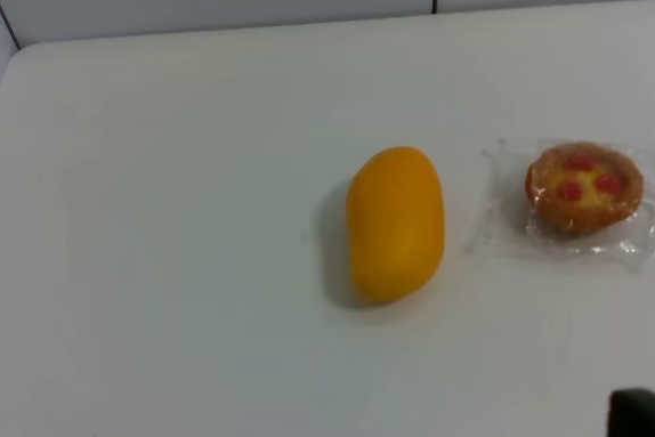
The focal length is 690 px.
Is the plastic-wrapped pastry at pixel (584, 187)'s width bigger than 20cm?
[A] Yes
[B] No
[B] No
